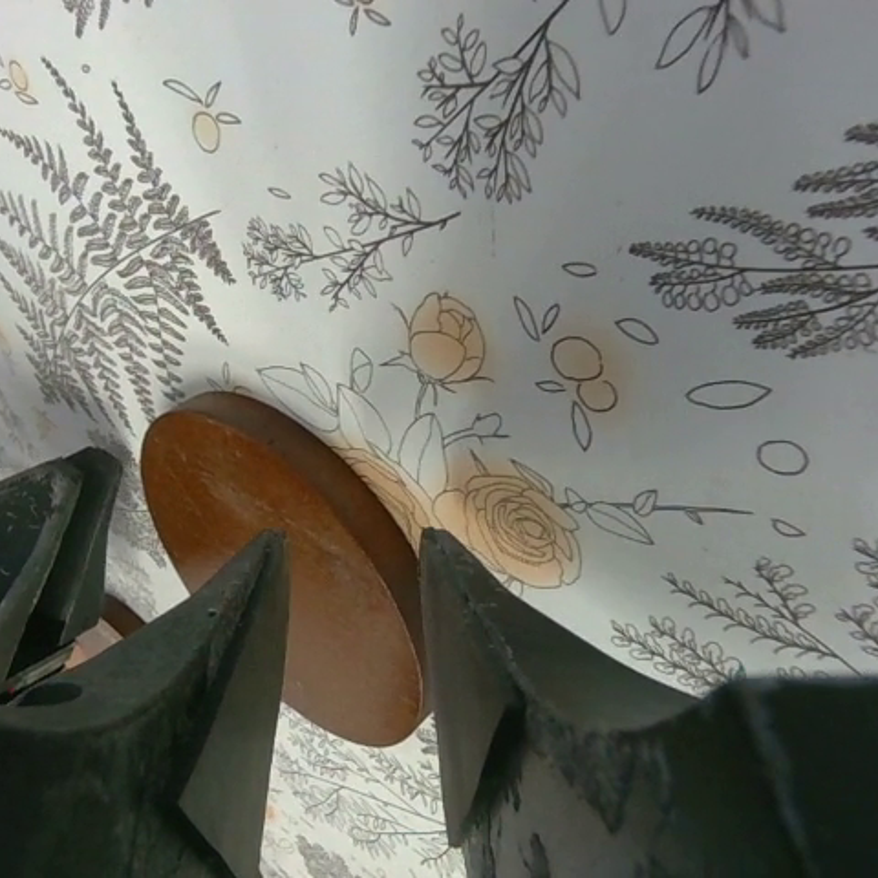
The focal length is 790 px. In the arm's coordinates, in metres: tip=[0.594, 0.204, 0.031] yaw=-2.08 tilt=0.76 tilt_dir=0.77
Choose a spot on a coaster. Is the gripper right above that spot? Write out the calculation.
Coaster: pixel (240, 474)
Spot straight below the gripper: (432, 484)
Offset right in the image ≈ -0.049 m
Offset up in the image ≈ -0.017 m
Image right, in the arm's axes = (cos(yaw), sin(yaw)) = (cos(-2.08), sin(-2.08)) = (-0.487, -0.873)
Image up, in the arm's axes = (-sin(yaw), cos(yaw)) = (0.873, -0.487)
Move = offset right × image right + offset up × image up = -0.049 × (-0.487, -0.873) + (-0.017) × (0.873, -0.487) = (0.009, 0.051) m
New position = tip + move = (0.594, 0.204) + (0.009, 0.051) = (0.603, 0.255) m
Length of the move = √(0.009² + 0.051²) = 0.052 m
Lined up (within 0.02 m)? 0.052 ≥ 0.02, so no
